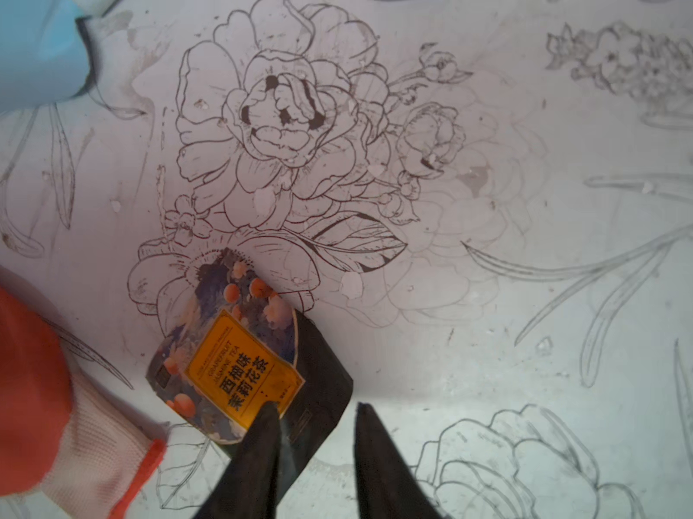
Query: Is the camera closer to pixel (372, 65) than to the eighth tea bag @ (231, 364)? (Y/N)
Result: N
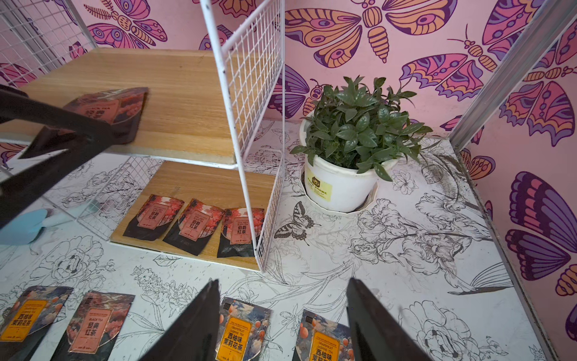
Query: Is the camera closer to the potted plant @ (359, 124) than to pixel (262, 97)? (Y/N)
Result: N
